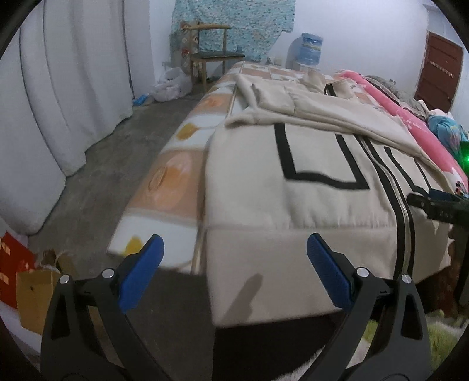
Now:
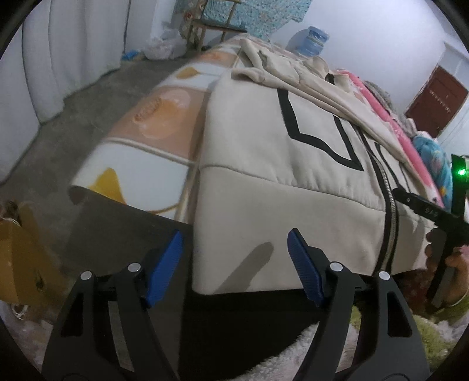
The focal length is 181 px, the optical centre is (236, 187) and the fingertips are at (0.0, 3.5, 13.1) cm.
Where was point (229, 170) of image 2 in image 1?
[228, 230]
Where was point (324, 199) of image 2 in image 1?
[323, 233]
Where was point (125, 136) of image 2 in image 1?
[143, 207]
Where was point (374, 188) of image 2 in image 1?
[382, 203]
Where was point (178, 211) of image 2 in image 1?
[193, 266]
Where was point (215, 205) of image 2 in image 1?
[220, 260]
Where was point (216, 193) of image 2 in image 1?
[220, 250]
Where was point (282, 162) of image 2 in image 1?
[279, 207]
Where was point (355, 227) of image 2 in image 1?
[362, 251]
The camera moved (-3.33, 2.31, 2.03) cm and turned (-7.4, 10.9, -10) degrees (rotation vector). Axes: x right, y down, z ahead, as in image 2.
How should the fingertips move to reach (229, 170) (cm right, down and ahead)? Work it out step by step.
Same point in image 1: (228, 230)
Lens distortion: small
With the camera's turn undone = (228, 230) rotated by (7.4, -10.9, 10) degrees = (188, 202)
Disparity in x = 188 - 229 = -41 px
Pixels from centre = 188 - 236 = -48 px
Depth = (focal length × move right - pixels from centre × move ahead) / disparity = (181 × (-3.33) - (-48) × 2.03) / (-41) = (-602.73 - (-97.44)) / (-41) = -505.29 / (-41) = 12.3 cm
Right of the camera = (x - centre x) × depth / focal length = (229 - 236) × 12.3 / 181 = -0.5 cm
Down from the camera = (y - centre y) × depth / focal length = (170 - 187) × 12.3 / 181 = -1.2 cm
Offset = (right, down, depth) - fingertips = (-0.5, -1.2, 12.3) - (0.0, 3.5, 13.1) = (-0.5, -4.7, -0.8) cm
Between the fingers? no
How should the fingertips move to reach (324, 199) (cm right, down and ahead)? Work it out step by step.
Same point in image 1: (323, 233)
Lens distortion: large, but it has little effect on this depth
With the camera's turn undone = (323, 233) rotated by (7.4, -10.9, 10) degrees = (276, 217)
Disparity in x = 276 - 324 = -48 px
Pixels from centre = 276 - 236 = 40 px
Depth = (focal length × move right - pixels from centre × move ahead) / disparity = (181 × (-3.33) - 40 × 2.03) / (-48) = (-602.73 - 81.2) / (-48) = -683.93 / (-48) = 14.2 cm
Right of the camera ≈ 7.7 cm
Down from the camera ≈ 1.1 cm
Offset = (right, down, depth) - fingertips = (7.7, 1.1, 14.2) - (0.0, 3.5, 13.1) = (7.7, -2.4, 1.1) cm
Between the fingers? no
